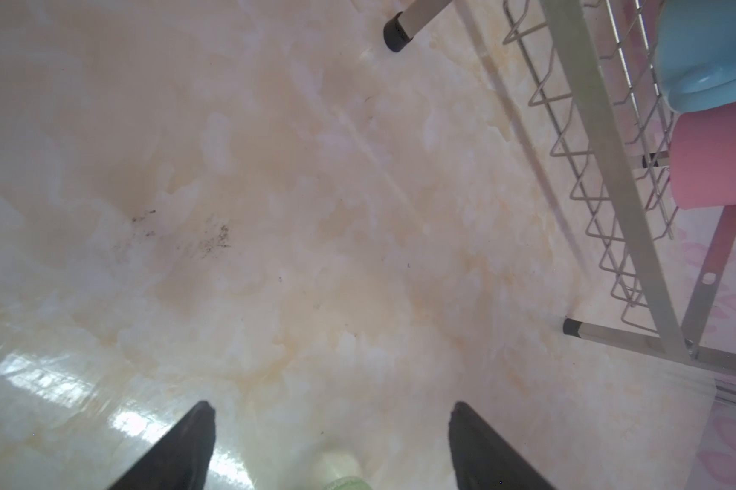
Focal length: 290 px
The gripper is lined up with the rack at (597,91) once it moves 12.1cm to the right and 9.2cm up.
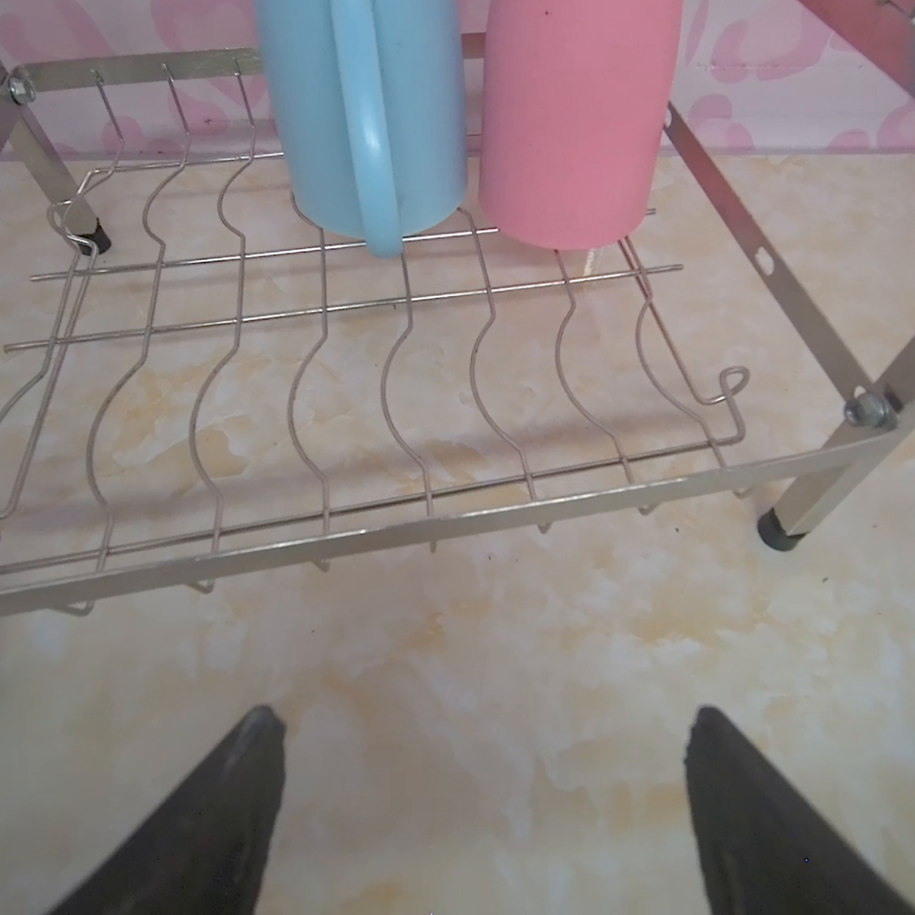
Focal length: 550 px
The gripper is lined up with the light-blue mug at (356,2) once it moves 3.5cm to the left and 12.2cm up.
